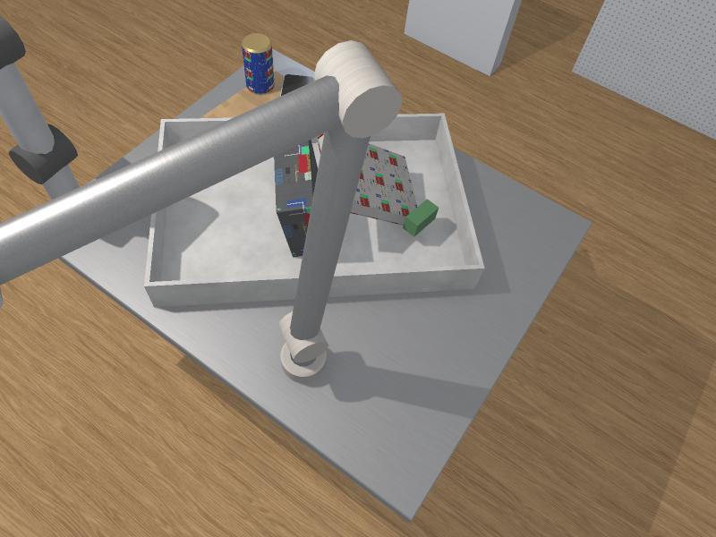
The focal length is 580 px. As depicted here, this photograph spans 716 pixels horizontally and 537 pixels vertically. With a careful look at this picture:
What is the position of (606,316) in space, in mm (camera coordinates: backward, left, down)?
(-1844, -790, 152)

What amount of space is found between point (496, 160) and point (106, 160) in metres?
1.41

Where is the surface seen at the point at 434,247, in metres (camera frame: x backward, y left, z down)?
(-1.162, -0.153, -0.042)

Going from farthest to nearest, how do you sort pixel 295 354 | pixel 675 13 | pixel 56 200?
pixel 675 13 → pixel 295 354 → pixel 56 200

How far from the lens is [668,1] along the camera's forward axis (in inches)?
81.53

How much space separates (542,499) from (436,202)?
2.861ft

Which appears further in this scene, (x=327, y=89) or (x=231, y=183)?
(x=231, y=183)

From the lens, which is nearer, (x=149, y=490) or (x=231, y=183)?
(x=231, y=183)

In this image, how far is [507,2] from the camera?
214.9 centimetres

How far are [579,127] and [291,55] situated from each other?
1.21m

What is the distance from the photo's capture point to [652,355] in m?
1.78

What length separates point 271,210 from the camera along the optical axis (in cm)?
118.1

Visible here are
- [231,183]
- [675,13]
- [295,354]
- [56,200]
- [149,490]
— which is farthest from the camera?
[675,13]

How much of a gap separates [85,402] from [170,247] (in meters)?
0.72

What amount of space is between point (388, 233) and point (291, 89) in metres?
0.46

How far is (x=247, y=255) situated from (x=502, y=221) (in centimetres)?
52.9

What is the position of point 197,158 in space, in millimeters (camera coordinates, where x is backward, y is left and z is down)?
(-490, 136, -93)

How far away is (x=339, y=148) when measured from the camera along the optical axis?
1.864 ft

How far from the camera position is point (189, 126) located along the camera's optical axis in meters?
1.21

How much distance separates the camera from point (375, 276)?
3.410 ft

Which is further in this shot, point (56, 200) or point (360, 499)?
point (360, 499)

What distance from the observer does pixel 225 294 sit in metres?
1.04

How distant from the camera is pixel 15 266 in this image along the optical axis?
1.549 feet
